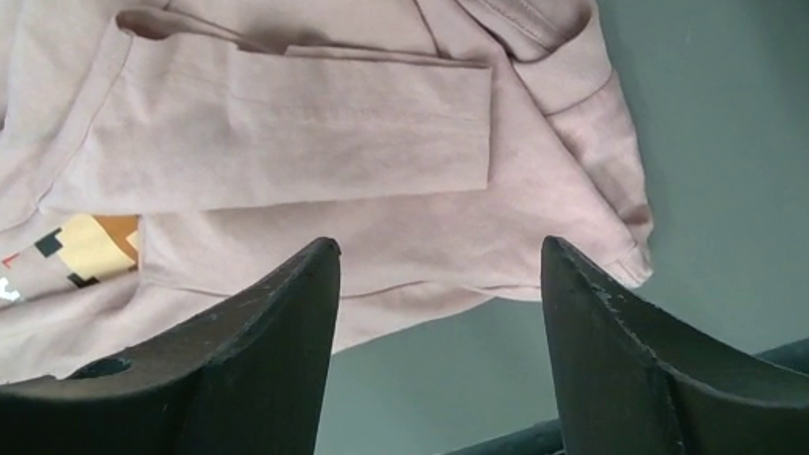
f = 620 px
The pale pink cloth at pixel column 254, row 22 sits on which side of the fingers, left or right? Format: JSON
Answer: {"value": "left"}
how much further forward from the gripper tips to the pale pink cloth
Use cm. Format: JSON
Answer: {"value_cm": 11.5}
